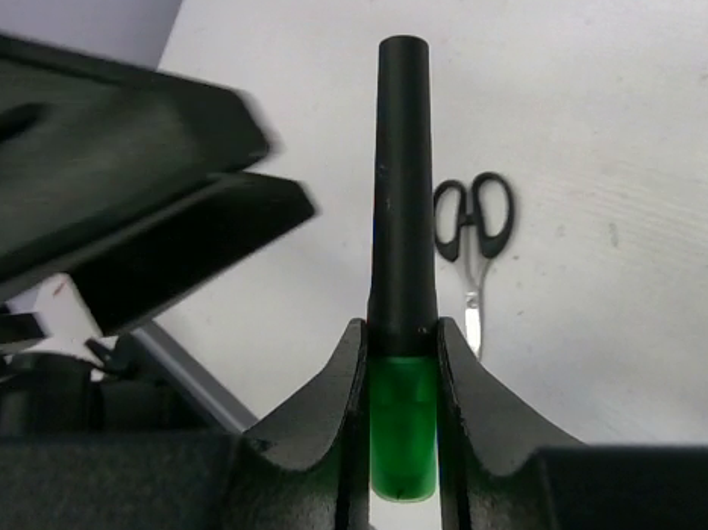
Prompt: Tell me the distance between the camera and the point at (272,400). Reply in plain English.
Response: Approximately 44.5 centimeters.

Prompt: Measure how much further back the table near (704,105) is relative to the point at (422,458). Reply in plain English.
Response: 14.3 centimeters more distance.

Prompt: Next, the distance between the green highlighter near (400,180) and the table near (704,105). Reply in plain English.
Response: It comes to 21.6 centimeters.

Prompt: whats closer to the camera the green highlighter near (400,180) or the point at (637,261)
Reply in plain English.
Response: The green highlighter near (400,180) is closest.

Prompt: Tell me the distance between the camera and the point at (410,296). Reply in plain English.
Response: I'd say 13.7 centimeters.

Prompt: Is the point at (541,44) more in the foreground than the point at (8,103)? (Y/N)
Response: N

